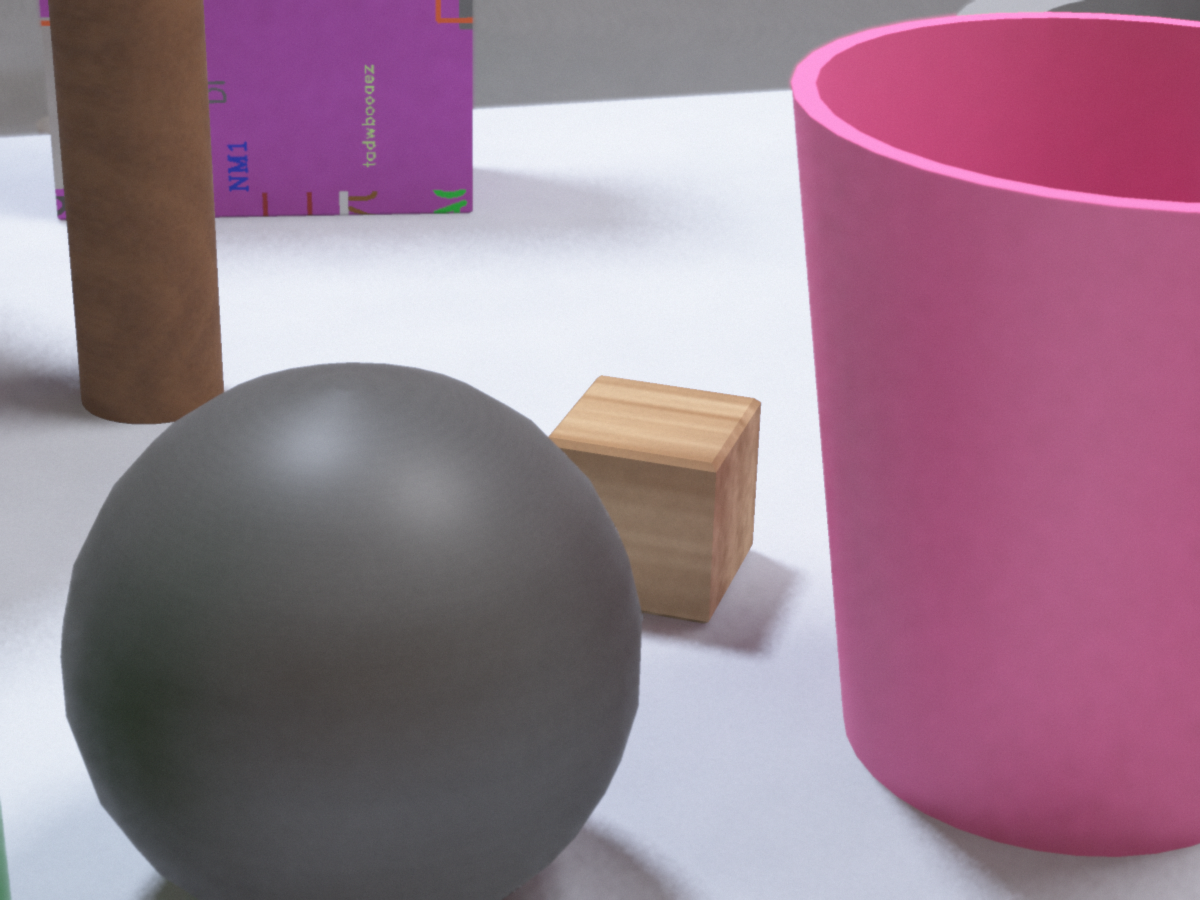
Estimate how far from the lens the ball near (351, 642) is.
(A) 0.466 m (B) 0.225 m
B
camera to point (1088, 278) distance pls
(A) 0.238 m (B) 0.473 m (C) 0.941 m (D) 0.120 m
A
Could you tell me how far apart the cube near (671, 484) and the ball near (351, 642) really are?
(A) 0.106 m (B) 0.175 m
A
camera-to-point (379, 68) minus camera-to-point (1099, 638)?
(A) 0.121 m (B) 0.218 m
B
What's the z-distance of the cube near (671, 484) from the camera?
(A) 0.217 m (B) 0.145 m (C) 0.323 m
C
From the camera, how far is point (787, 35)?
(A) 1.655 m (B) 0.891 m (C) 3.074 m
C
